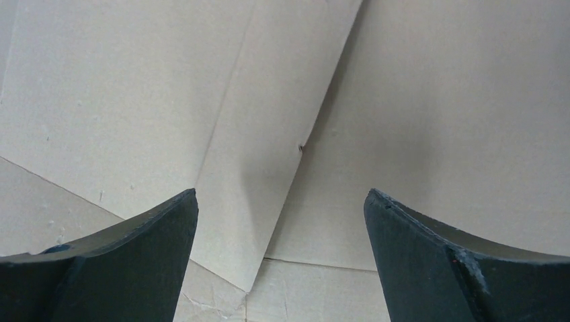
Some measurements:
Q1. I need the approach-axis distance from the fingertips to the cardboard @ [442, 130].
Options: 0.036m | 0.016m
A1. 0.036m

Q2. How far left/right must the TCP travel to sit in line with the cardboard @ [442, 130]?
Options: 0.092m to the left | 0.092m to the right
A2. 0.092m to the right

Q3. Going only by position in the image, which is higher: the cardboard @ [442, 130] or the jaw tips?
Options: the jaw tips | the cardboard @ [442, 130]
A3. the cardboard @ [442, 130]

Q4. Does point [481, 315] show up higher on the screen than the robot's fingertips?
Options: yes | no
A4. no

